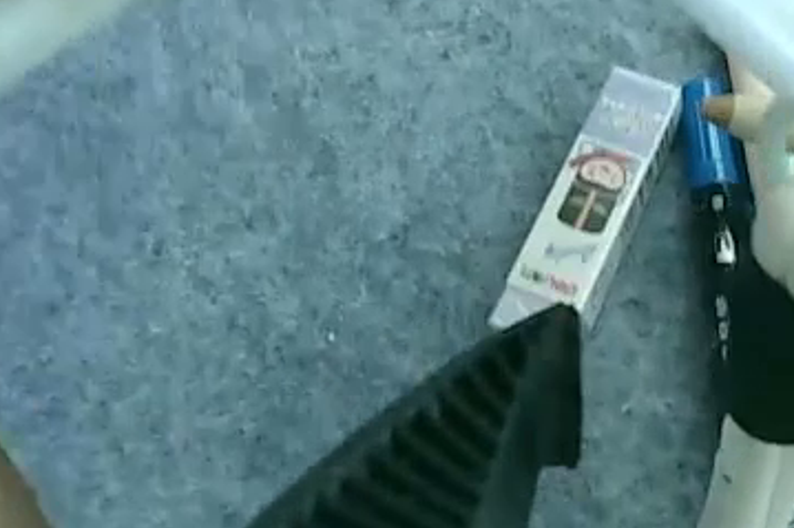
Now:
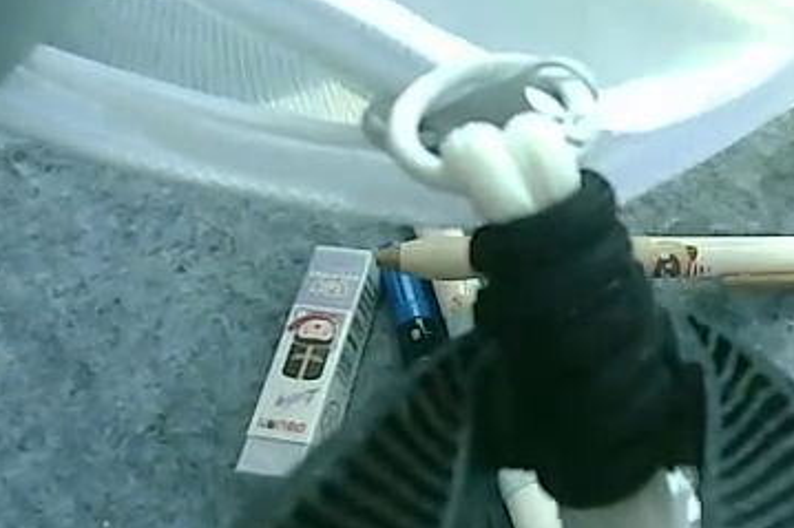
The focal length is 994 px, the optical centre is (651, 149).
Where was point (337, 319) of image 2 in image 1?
[630, 165]
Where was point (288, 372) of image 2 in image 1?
[564, 217]
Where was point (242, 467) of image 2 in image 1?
[495, 319]
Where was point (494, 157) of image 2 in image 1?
moved
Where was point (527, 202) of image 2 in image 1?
moved
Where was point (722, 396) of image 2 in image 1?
on the gripper
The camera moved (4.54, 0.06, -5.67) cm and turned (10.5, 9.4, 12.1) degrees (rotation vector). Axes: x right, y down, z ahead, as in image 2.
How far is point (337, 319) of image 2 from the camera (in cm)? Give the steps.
Same point in image 1: (630, 165)
Lens distortion: small
Without the rotation = (630, 165) rotated by (-10.5, -9.4, -12.1) degrees = (487, 373)
Shift in x = 487 − 337 = 150 px
Pixels from centre = 487 − 651 = -164 px
Depth = (focal length × move right − pixels from centre × move ahead) / shift = (994 × 4.54 − (-164) × (-5.67)) / 150 = (4512.76 − 929.88) / 150 = 3582.88 / 150 = 23.9 cm
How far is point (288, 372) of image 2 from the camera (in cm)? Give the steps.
Same point in image 1: (564, 217)
Lens distortion: small
Without the rotation = (564, 217) rotated by (-10.5, -9.4, -12.1) degrees = (428, 444)
Shift in x = 428 − 288 = 140 px
Pixels from centre = 428 − 651 = -223 px
Depth = (focal length × move right − pixels from centre × move ahead) / shift = (994 × 4.54 − (-223) × (-5.67)) / 140 = (4512.76 − 1264.41) / 140 = 3248.35 / 140 = 23.2 cm
